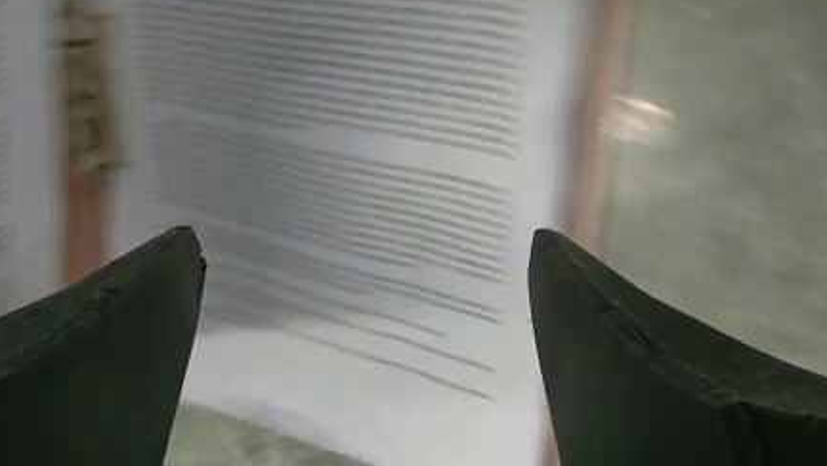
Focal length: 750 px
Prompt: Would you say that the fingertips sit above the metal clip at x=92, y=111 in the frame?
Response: no

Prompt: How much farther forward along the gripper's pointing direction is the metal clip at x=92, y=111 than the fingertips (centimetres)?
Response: 14.9 cm

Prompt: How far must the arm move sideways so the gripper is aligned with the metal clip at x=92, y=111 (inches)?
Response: left by 5.1 in

